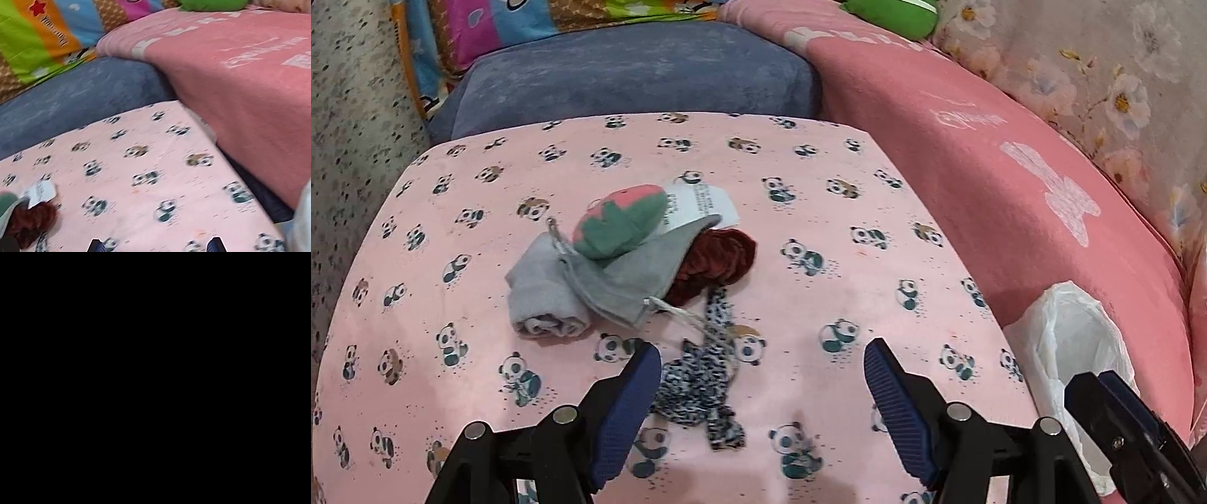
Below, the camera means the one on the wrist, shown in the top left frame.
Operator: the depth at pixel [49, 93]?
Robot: about 34.4 inches
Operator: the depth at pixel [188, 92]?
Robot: about 26.6 inches
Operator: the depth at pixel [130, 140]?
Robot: about 17.1 inches
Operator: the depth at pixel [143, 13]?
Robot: about 44.4 inches
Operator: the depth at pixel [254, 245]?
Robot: about 8.7 inches
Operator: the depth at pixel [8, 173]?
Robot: about 17.8 inches
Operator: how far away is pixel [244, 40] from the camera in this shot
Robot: about 25.4 inches
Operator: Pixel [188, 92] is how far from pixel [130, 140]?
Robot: about 11.6 inches
